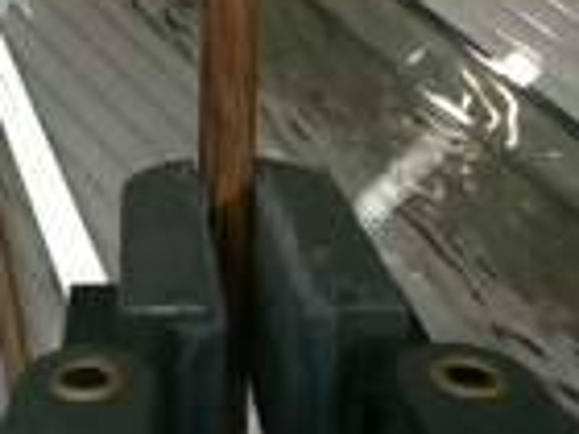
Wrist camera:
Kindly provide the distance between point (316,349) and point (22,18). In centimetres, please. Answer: 23.5 cm
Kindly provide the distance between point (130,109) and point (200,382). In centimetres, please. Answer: 20.4 cm
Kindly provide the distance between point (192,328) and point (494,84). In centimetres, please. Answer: 13.4 cm
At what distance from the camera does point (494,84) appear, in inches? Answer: 7.6 in
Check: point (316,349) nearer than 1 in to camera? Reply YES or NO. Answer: NO
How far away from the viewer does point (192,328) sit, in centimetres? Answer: 7.4 cm
